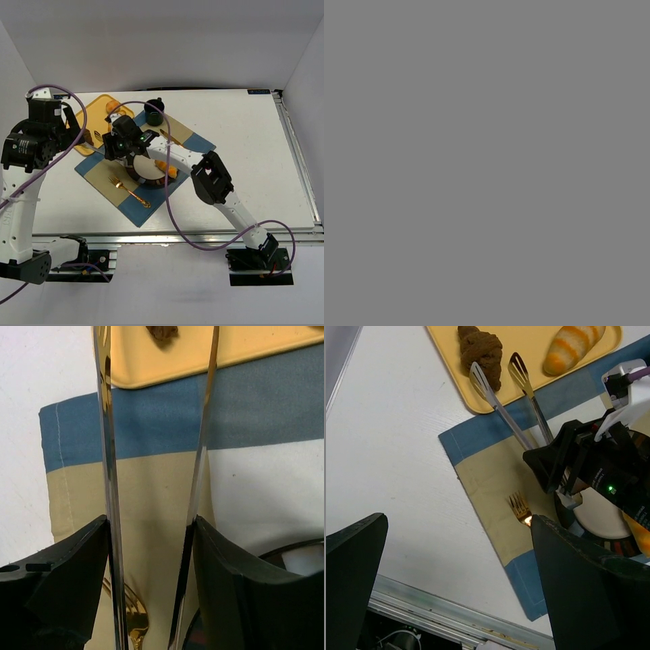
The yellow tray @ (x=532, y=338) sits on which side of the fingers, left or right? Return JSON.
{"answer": "right"}

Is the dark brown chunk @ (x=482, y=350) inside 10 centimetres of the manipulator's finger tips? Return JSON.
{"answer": false}

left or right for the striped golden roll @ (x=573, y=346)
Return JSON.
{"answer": "right"}

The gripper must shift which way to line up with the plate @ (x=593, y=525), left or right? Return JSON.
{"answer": "right"}

